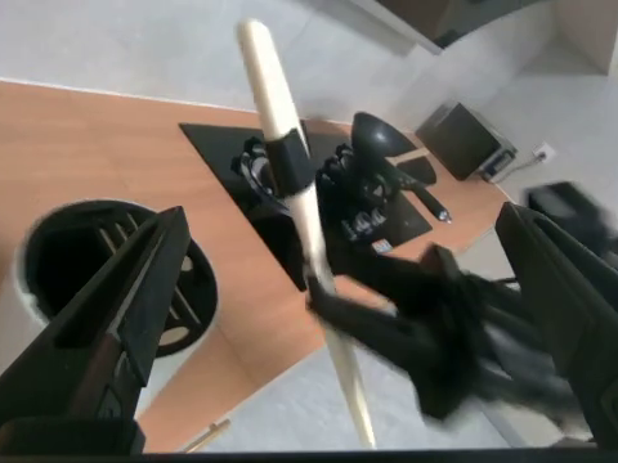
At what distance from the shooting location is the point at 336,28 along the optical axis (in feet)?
3.137

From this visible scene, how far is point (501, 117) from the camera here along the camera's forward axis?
1931 millimetres

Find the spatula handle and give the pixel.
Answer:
[289, 167]

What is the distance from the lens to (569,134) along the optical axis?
1.797m

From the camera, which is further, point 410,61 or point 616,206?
point 616,206

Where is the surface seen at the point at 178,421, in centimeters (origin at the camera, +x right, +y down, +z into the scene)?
(-14.1, 20.4, 44.5)

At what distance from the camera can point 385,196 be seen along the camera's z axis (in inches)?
39.64

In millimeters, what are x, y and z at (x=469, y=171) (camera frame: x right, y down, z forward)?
(638, -239, 1666)

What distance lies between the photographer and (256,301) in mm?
646

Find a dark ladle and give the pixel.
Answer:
(374, 129)

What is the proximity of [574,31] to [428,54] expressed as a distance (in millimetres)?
714

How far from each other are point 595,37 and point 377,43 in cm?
88.7

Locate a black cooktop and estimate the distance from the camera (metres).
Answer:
[213, 140], 0.864 metres

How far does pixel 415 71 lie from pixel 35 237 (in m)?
1.273

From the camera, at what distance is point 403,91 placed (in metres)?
1.380

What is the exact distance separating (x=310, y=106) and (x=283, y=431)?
1.092 metres

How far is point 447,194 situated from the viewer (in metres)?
1.434

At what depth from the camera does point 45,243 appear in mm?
267

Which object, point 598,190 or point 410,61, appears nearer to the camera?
point 410,61

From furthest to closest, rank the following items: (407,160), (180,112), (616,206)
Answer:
1. (616,206)
2. (407,160)
3. (180,112)
